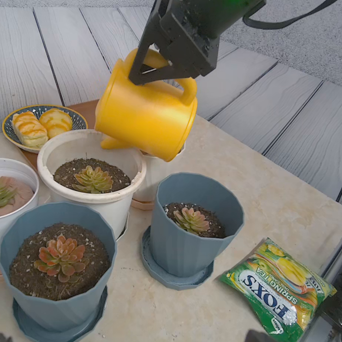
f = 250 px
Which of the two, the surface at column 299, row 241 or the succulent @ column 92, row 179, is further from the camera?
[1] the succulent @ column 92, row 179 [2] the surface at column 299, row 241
[2] the surface at column 299, row 241

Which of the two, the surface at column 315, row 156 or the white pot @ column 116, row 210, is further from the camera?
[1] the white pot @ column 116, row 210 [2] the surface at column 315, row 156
[2] the surface at column 315, row 156

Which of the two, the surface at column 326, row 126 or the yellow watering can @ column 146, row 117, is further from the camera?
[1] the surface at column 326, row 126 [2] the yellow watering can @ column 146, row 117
[1] the surface at column 326, row 126

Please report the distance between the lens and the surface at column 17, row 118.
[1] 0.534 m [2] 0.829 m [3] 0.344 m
[1] 0.534 m

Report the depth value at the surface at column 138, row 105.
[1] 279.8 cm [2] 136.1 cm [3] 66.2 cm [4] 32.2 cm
[4] 32.2 cm

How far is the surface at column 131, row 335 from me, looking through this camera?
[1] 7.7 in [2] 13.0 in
[2] 13.0 in

